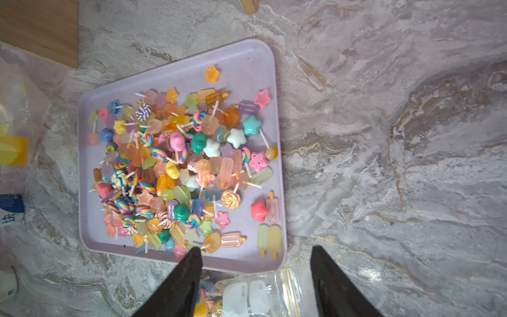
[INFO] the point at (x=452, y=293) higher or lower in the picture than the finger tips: lower
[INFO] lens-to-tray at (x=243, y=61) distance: 23 centimeters
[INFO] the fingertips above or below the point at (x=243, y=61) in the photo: below
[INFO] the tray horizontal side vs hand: left
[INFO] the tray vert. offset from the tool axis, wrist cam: up: 9 centimeters
